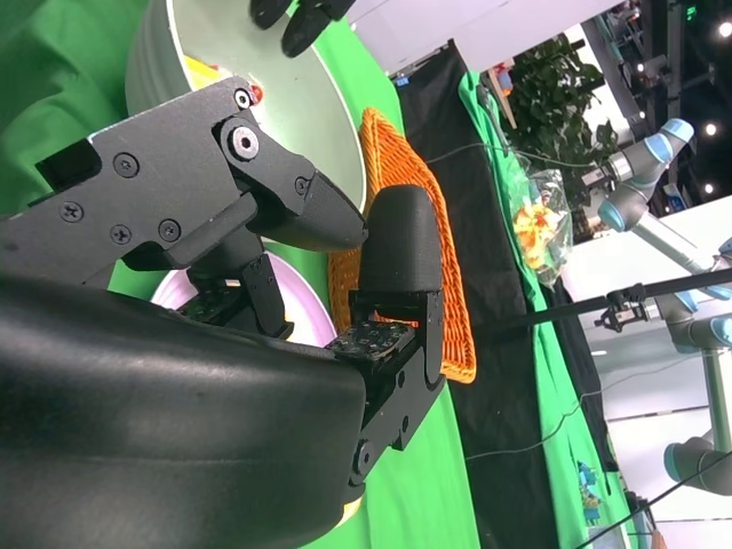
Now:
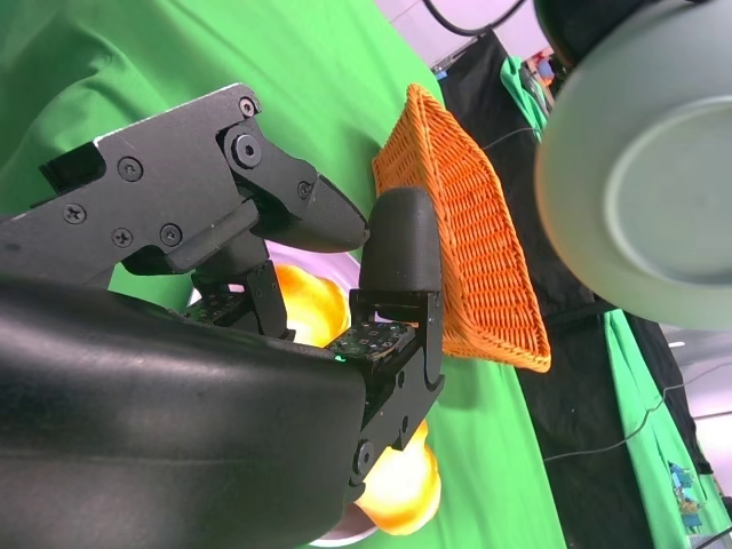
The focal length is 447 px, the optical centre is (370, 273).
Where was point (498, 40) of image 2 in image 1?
[459, 54]
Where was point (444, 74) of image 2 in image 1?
[406, 81]
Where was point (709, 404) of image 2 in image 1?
[622, 409]
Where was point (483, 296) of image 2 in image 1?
hidden
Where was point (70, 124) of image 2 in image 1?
[33, 142]
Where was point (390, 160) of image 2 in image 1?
hidden
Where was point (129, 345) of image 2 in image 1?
on the gripper
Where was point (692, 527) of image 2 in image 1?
[592, 520]
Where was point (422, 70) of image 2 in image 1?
[382, 82]
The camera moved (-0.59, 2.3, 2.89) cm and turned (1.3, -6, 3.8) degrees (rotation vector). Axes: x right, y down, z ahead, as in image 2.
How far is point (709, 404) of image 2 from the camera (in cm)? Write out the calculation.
In image 1: (622, 409)
Lens distortion: small
With the camera's turn undone = (622, 409) rotated by (-1.3, 6, -3.8) degrees = (700, 410)
Disparity in x = 700 − 709 = -9 px, too small to triangulate
Depth by eye ≈ 140.5 cm
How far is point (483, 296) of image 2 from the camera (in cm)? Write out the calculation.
In image 1: hidden, so can't triangulate
Depth by eye ≈ 48.0 cm
